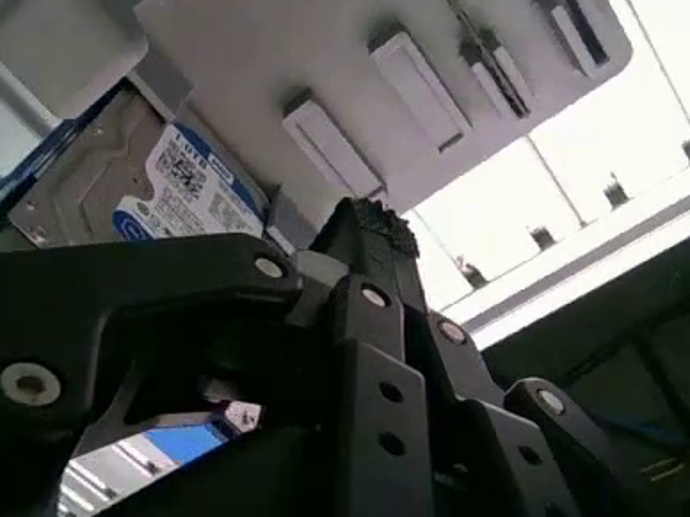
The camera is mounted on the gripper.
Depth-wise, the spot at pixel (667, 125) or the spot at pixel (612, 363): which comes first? the spot at pixel (667, 125)
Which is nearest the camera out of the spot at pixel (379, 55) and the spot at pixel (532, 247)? the spot at pixel (379, 55)
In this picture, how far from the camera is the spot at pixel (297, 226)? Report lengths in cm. 32.7 centimeters
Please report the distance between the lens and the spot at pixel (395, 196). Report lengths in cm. 33.9 centimeters
